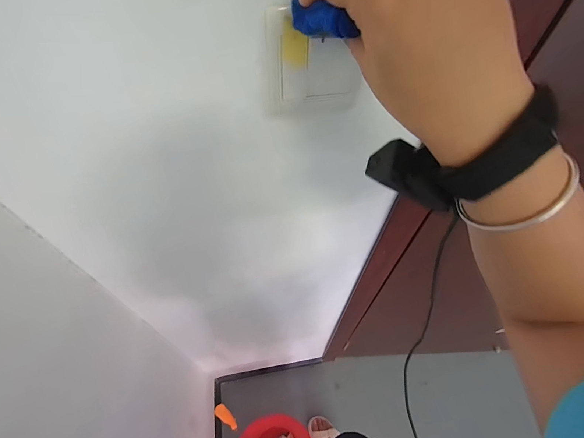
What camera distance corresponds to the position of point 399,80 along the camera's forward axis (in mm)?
145

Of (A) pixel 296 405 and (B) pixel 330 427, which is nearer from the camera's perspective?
(B) pixel 330 427

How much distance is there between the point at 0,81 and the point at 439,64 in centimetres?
38.7

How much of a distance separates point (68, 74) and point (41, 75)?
0.99 inches

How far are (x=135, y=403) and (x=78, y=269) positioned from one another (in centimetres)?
27.0

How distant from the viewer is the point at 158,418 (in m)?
0.582

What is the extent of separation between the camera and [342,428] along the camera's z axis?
3.763 feet

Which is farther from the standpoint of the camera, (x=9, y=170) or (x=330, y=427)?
(x=330, y=427)

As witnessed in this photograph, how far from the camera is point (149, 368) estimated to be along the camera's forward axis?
559mm

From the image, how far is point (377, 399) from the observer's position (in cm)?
114.6

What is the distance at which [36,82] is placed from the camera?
0.309 meters

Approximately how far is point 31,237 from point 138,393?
0.342m

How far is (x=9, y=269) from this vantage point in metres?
0.296

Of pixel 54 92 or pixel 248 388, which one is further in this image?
pixel 248 388

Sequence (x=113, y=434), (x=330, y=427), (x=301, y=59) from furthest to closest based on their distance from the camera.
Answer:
(x=330, y=427)
(x=113, y=434)
(x=301, y=59)

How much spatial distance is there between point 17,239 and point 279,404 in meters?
1.212

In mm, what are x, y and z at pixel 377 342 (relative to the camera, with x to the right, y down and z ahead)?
(357, 517, 1165)

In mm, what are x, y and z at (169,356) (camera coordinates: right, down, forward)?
(-282, 320, 654)

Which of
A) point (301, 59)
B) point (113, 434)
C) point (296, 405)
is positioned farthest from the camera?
point (296, 405)

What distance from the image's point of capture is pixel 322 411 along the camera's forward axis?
1.183 meters

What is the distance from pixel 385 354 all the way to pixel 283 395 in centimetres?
47.3

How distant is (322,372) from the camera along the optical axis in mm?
1225

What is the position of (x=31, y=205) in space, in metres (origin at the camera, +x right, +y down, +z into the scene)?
(-0.291, -0.014, 0.325)
